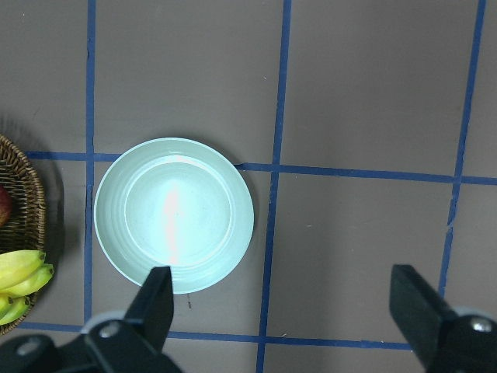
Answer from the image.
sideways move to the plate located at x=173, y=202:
Left 12.3 centimeters.
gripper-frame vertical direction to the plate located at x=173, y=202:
Down.
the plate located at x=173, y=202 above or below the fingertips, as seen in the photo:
Above.
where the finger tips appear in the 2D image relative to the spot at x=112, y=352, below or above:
Above.
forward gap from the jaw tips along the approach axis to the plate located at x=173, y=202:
30.5 centimeters.
